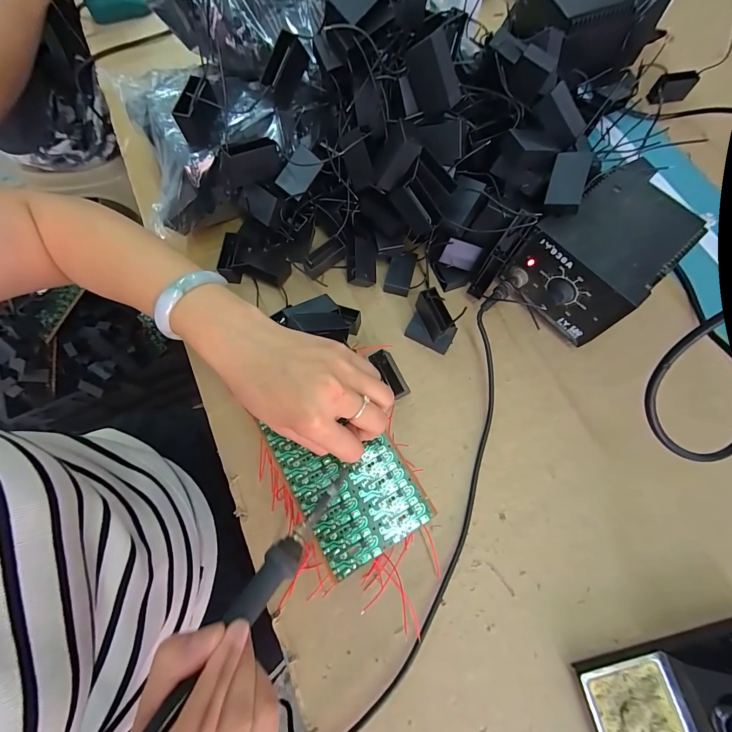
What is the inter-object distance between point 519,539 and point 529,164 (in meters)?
0.345

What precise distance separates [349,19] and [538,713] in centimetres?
55.3

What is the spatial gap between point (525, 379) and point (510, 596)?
7.99 inches

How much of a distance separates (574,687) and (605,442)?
207 mm

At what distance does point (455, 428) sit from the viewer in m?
0.345

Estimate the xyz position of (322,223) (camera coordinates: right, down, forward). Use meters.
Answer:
(-0.053, -0.172, 0.413)

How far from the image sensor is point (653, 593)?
302 mm

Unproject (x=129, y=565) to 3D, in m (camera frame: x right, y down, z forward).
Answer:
(-0.190, 0.160, 0.274)

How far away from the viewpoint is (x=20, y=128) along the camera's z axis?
2.407ft

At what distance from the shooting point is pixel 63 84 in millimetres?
720

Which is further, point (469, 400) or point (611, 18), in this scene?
point (611, 18)

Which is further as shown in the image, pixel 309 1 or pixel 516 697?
pixel 309 1

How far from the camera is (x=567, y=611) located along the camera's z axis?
0.296 metres

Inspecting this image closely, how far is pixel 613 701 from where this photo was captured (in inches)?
10.37

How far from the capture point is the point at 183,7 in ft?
0.992

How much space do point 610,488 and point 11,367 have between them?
104.6cm

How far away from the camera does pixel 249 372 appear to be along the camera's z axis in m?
0.225

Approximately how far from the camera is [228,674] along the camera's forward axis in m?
0.176

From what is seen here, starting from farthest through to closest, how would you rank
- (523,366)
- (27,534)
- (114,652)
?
(523,366), (114,652), (27,534)

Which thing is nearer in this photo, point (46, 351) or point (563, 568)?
point (563, 568)

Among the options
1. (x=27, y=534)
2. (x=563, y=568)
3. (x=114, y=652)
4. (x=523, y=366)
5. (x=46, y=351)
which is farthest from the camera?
(x=46, y=351)

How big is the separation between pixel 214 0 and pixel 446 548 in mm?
535

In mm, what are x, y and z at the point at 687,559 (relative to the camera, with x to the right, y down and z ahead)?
(296, 178, 314)
